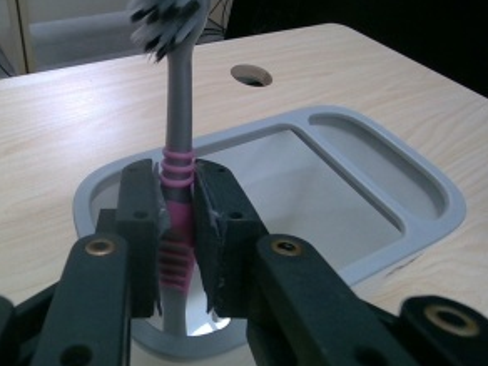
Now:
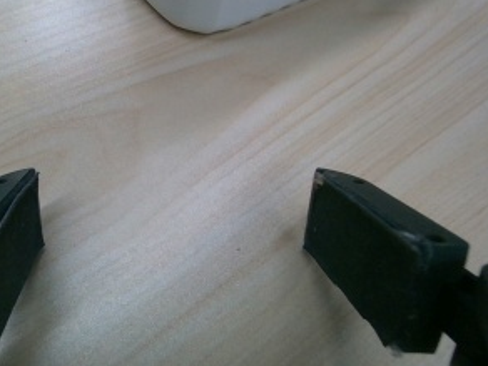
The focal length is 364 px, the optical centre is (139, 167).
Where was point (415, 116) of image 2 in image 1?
out of view
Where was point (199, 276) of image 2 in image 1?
out of view
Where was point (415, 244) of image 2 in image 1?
on the gripper
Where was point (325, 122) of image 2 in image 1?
out of view
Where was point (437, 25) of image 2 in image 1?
out of view
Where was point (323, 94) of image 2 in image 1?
out of view
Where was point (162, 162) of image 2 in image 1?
out of view
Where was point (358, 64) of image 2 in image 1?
out of view
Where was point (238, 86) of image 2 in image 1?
out of view
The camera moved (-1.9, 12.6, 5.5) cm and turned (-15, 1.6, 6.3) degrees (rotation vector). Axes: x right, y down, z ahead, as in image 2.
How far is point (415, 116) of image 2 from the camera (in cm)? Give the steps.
Match in image 1: out of view, so can't triangulate
Depth ~ 13.2 cm
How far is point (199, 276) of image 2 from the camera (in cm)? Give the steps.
Match in image 1: out of view, so can't triangulate
Depth ~ 10.0 cm
